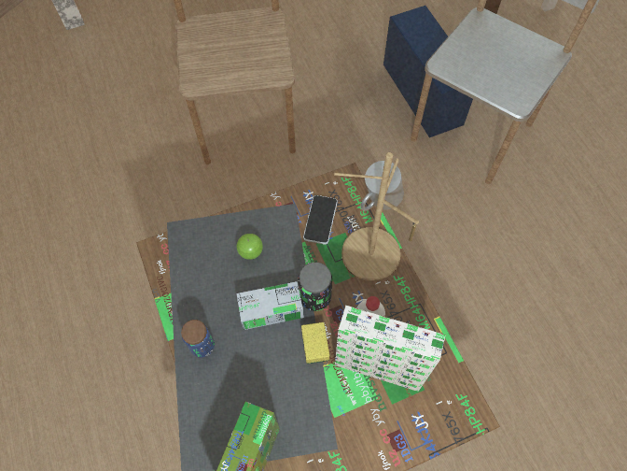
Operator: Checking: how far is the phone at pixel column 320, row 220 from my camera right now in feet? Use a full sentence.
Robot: The range from the camera to the phone at pixel column 320, row 220 is 5.3 feet.
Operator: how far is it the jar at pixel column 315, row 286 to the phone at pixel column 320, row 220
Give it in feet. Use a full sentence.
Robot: The 3D distance between the jar at pixel column 315, row 286 and the phone at pixel column 320, row 220 comes to 0.9 feet.
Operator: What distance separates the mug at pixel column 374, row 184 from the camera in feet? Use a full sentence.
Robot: The distance from the camera to the mug at pixel column 374, row 184 comes out to 4.5 feet.
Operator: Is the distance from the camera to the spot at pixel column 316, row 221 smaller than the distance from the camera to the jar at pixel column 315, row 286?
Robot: No.
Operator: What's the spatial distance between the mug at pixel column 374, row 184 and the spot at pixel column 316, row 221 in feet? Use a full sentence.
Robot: The straight-line distance between the mug at pixel column 374, row 184 and the spot at pixel column 316, row 221 is 1.0 feet.
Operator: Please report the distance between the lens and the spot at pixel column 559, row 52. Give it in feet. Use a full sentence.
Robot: The camera depth at the spot at pixel column 559, row 52 is 7.5 feet.
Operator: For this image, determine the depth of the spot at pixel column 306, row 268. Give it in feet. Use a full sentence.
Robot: The spot at pixel column 306, row 268 has a depth from the camera of 4.6 feet.
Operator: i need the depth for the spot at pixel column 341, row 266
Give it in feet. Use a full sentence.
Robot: The spot at pixel column 341, row 266 lies at roughly 5.1 feet from the camera.
